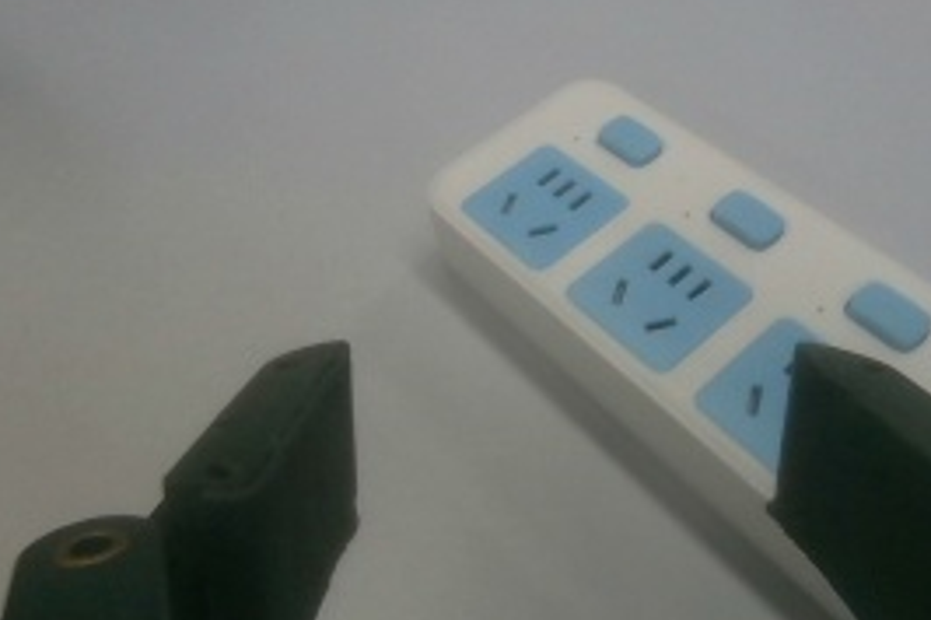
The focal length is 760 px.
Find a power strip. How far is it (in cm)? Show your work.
Location: (642, 250)
Edge pixels: (655, 447), (844, 231)
Apparent span = sqrt((844 - 655)^2 + (447 - 231)^2) = 287 px
Physical span ≈ 7.3 cm
Distance = focal length * physical span / apparent span = 760 * 7.3 / 287 = 19.3 cm
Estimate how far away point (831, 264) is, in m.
0.188
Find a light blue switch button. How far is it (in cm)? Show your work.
Location: (883, 310)
Edge pixels: (857, 291), (921, 339)
Apparent span = sqrt((921 - 857)^2 + (339 - 291)^2) = 80 px
Physical span ≈ 1.8 cm
Distance = focal length * physical span / apparent span = 760 * 1.8 / 80 = 17.1 cm
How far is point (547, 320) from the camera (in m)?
0.195
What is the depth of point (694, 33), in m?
0.293
